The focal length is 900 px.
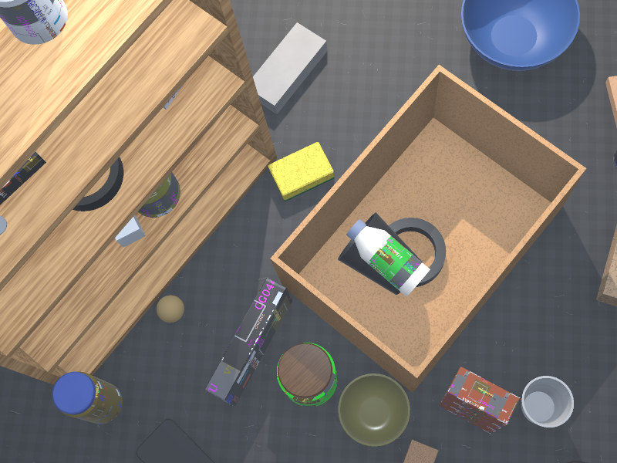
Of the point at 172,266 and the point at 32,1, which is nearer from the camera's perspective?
the point at 32,1

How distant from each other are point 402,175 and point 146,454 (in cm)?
59.0

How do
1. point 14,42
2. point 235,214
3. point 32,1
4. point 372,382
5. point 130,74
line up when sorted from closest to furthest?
point 32,1 → point 14,42 → point 130,74 → point 372,382 → point 235,214

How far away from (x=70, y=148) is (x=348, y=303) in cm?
54.5

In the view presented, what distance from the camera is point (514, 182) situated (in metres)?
1.44

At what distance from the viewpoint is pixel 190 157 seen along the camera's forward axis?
4.351 feet

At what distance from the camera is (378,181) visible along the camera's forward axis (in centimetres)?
145.9

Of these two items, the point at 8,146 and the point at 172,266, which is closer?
the point at 8,146

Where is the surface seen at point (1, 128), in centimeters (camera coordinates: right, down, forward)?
(-29.9, -10.0, 87.9)

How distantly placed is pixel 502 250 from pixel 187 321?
50.5 cm

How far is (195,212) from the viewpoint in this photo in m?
1.46

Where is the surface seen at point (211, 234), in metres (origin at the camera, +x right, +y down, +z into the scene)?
(-0.156, 0.004, 1.457)

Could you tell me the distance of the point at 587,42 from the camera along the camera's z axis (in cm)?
150.4

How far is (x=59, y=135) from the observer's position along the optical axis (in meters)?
1.03

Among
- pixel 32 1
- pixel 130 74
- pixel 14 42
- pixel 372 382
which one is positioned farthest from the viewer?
pixel 372 382

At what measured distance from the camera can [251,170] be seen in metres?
1.47

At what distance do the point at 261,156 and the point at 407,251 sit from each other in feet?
1.10

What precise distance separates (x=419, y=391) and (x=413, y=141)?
1.325 feet

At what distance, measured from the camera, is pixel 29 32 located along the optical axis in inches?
34.38

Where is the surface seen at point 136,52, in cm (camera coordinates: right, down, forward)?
(-20.1, -20.9, 105.5)

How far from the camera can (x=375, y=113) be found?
1.50 metres

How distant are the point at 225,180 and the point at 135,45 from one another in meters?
0.44
